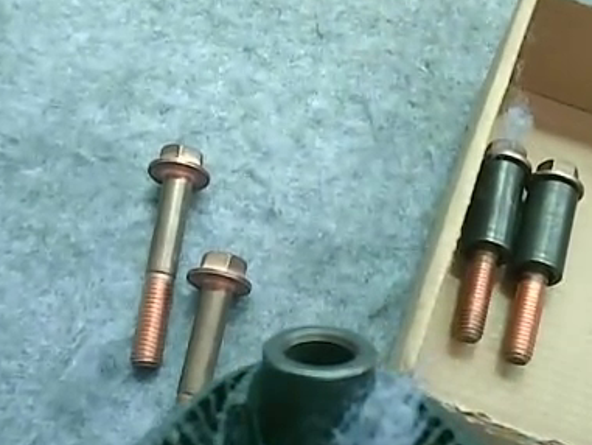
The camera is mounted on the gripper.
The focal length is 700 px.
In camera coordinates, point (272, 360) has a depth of 4 in.
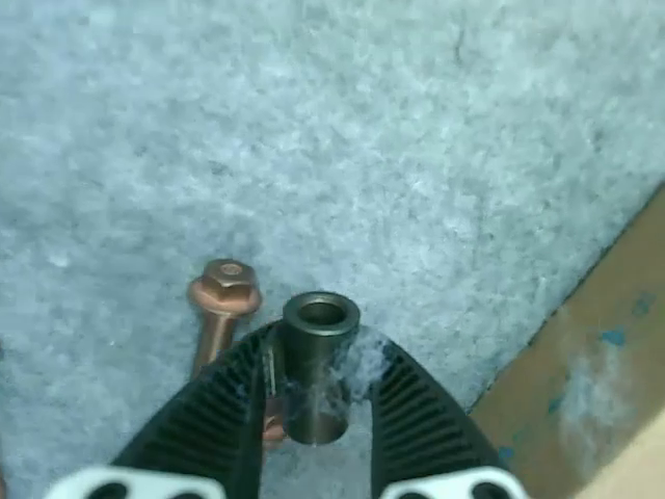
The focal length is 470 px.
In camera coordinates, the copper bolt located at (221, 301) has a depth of 5 in.
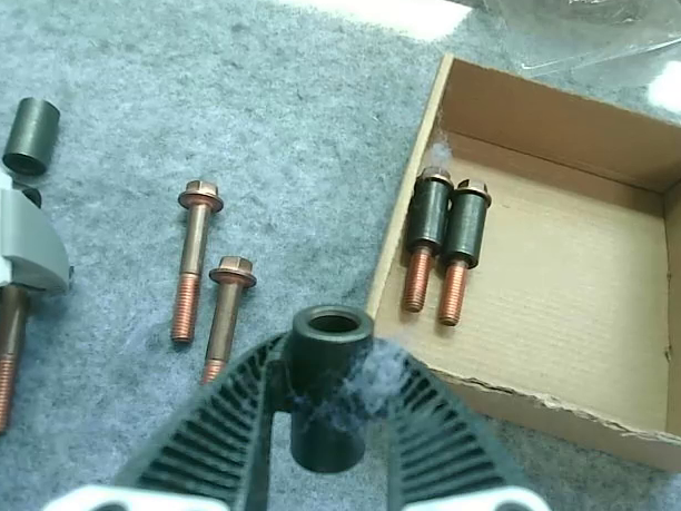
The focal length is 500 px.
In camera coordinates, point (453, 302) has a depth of 9 in.
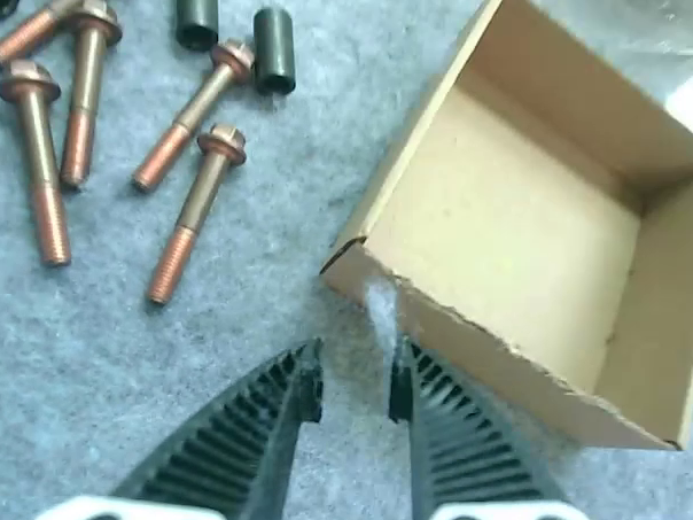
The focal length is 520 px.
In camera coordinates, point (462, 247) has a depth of 10 in.
